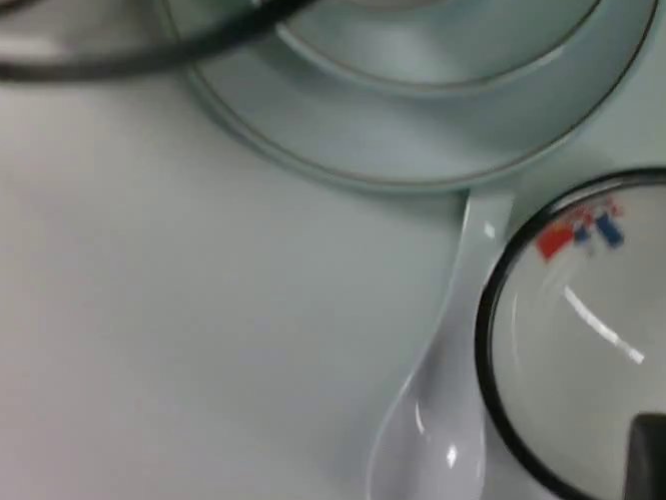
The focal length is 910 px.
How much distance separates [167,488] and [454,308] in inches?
4.75

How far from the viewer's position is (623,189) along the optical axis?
0.936 ft

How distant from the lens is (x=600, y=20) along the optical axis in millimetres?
307

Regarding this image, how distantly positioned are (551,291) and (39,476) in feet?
0.635

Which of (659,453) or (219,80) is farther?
(219,80)

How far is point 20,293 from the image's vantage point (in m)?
0.346

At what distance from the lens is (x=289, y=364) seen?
0.332 m

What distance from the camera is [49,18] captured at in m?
0.296

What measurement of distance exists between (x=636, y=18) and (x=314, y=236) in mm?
138

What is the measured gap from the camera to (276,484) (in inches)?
13.03

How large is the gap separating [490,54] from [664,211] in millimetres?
80

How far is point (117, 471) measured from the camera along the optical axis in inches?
13.33

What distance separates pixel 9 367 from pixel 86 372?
0.091 feet

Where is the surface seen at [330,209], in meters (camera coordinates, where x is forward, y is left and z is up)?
(0.333, 0.001, 0.015)

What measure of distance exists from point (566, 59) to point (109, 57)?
0.165 meters

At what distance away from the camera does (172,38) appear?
1.118 ft

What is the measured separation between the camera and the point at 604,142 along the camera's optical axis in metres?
0.321

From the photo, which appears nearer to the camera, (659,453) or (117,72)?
(659,453)

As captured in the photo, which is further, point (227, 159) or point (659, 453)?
point (227, 159)

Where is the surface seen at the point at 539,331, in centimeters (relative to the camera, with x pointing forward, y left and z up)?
(30.3, -7.0, -2.8)

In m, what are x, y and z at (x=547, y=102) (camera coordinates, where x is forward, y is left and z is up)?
(0.310, -0.074, 0.052)
